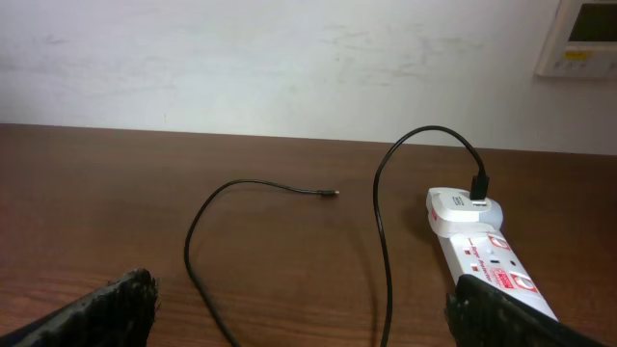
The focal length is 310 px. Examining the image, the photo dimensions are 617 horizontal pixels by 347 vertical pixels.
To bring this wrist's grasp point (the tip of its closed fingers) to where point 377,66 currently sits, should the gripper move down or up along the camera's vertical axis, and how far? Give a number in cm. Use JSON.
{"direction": "up", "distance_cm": 22.6}

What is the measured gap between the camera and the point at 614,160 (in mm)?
569

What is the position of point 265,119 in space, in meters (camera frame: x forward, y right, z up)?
(0.628, -0.080, 0.107)

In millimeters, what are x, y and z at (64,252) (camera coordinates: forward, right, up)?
(348, -271, -90)

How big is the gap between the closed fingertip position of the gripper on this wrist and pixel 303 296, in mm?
223

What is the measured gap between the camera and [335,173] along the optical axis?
0.515m

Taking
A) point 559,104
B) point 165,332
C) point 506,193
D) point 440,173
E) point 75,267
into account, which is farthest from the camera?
point 559,104

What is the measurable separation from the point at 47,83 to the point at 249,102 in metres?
0.419

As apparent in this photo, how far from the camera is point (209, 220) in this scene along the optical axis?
0.403 meters

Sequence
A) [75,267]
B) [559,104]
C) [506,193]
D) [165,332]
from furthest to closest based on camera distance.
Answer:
[559,104]
[506,193]
[75,267]
[165,332]

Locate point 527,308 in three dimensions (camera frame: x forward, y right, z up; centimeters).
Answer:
(7.0, 5.0, -3.1)

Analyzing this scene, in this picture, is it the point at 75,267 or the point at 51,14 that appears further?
the point at 51,14

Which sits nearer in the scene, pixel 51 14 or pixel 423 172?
pixel 423 172

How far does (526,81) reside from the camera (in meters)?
0.549

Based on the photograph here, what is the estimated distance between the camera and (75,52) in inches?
23.56

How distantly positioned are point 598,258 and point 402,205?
0.220 meters

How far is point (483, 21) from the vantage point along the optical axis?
51.4 cm

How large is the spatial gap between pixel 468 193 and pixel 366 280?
155 mm

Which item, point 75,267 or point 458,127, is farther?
point 458,127

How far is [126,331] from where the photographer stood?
0.268 feet

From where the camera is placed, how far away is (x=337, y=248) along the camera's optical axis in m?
0.361

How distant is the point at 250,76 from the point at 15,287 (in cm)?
44.8

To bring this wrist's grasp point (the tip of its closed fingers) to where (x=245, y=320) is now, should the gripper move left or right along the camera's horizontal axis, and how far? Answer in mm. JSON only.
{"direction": "left", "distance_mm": 54}

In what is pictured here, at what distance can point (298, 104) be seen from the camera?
60.9cm

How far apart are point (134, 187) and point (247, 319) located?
0.300 metres

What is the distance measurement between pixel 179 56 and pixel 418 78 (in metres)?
0.445

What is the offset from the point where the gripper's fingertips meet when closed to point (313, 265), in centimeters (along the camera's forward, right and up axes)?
(24.2, 0.9, -6.5)
